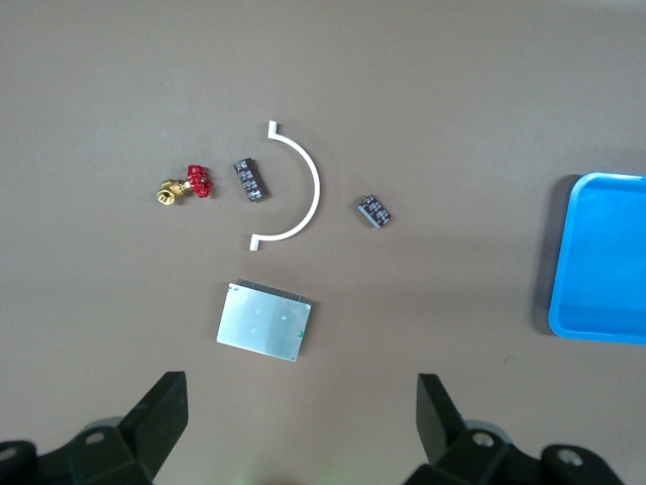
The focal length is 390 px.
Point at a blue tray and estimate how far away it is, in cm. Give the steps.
Pixel: (600, 285)
Edge pixels: (597, 173), (597, 340)
Apparent size = 340 - 173 = 167 px
Physical size: about 26.2 cm
Depth = focal length * physical size / apparent size = 390 * 26.2 / 167 = 61.2 cm
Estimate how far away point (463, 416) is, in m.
0.67
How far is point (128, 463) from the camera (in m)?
0.09
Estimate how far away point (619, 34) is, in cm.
58.1
